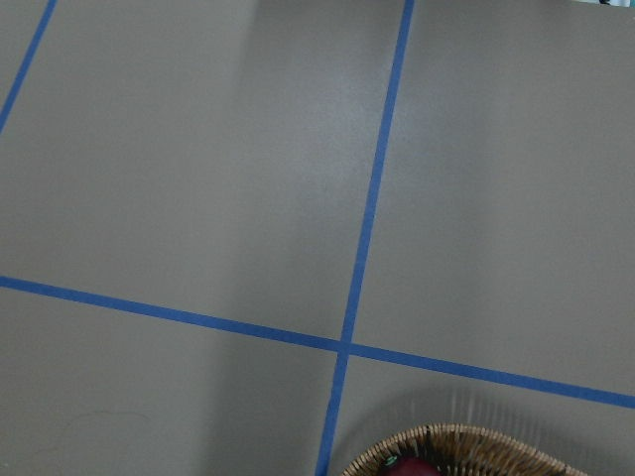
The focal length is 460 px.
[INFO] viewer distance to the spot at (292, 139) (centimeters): 46.1
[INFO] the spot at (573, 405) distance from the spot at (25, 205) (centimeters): 54.2
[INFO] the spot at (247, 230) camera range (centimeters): 43.9
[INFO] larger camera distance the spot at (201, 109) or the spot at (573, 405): spot at (201, 109)
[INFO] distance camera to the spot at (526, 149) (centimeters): 44.7
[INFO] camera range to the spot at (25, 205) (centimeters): 45.6
